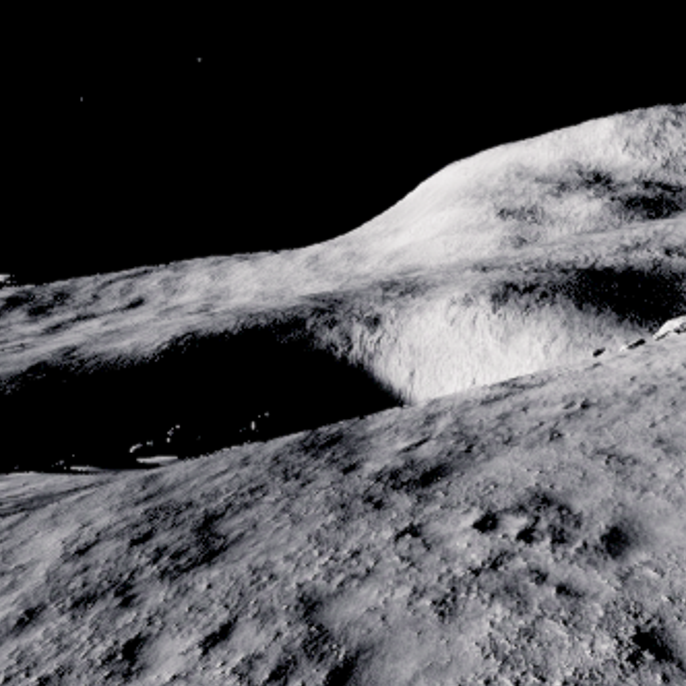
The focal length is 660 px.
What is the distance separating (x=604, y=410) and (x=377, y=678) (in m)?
9.66

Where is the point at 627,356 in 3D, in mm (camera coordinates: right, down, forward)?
(8961, 571, 20347)

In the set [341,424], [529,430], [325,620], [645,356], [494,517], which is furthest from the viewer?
[645,356]

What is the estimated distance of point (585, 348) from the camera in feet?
255

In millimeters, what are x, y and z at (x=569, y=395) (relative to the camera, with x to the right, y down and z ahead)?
(5519, 1390, 15673)

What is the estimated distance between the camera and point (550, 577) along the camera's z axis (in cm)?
745

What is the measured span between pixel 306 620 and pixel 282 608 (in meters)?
0.52

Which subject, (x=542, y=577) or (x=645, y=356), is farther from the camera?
(x=645, y=356)

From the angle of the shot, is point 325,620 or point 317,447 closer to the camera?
point 325,620

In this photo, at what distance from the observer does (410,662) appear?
20.7 ft

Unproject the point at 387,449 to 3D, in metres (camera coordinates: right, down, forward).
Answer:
(0.98, 2.38, 13.88)

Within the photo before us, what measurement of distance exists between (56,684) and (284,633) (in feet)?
8.39

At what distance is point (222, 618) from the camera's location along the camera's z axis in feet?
25.9

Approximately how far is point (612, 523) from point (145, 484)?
32.6 ft

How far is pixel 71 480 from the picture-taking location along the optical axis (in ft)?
59.0

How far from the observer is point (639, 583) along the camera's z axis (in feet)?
22.8

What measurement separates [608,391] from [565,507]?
22.7 feet

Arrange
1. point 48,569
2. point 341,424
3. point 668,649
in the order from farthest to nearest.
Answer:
point 341,424
point 48,569
point 668,649

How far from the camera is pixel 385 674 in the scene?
20.3 feet

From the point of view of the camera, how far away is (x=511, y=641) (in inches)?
249

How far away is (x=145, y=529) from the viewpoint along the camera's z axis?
1157cm

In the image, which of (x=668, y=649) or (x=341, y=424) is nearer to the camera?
(x=668, y=649)

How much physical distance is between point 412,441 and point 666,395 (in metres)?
5.78
